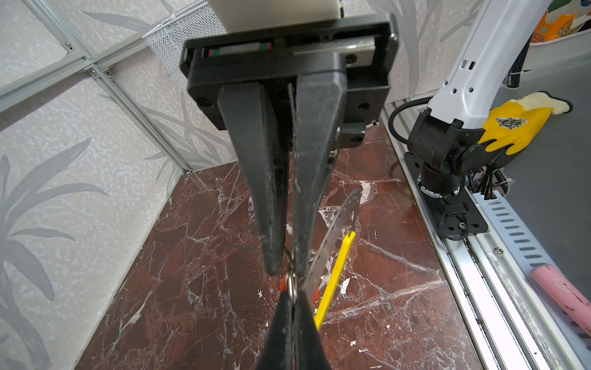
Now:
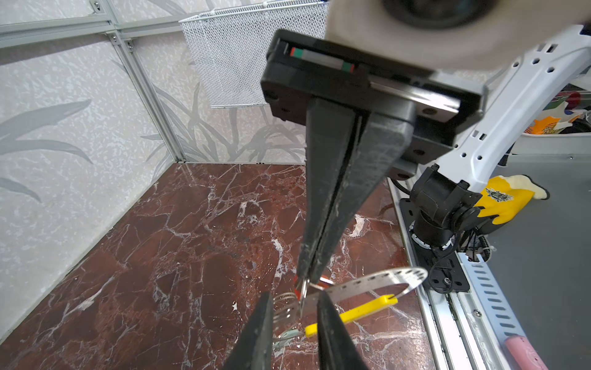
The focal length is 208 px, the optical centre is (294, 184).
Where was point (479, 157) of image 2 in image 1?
[470, 89]
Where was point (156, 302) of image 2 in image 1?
[191, 304]
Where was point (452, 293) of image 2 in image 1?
[470, 236]
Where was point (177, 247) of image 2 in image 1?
[199, 252]
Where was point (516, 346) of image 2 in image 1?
[543, 275]
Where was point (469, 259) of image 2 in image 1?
[486, 198]
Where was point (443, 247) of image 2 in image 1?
[455, 192]
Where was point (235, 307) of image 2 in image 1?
[260, 294]
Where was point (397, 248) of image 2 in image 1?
[408, 204]
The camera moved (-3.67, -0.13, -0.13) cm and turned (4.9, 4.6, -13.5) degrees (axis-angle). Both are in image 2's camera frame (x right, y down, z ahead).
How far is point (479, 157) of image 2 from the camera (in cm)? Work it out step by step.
In image 1: (470, 89)
Lens distortion: small, but non-square pixels can throw off triangulation
Depth by eye ≈ 29.3 cm
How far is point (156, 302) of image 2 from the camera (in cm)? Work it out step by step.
In image 1: (191, 304)
Lens distortion: small, but non-square pixels can throw off triangulation
Depth by eye ≈ 38.5 cm
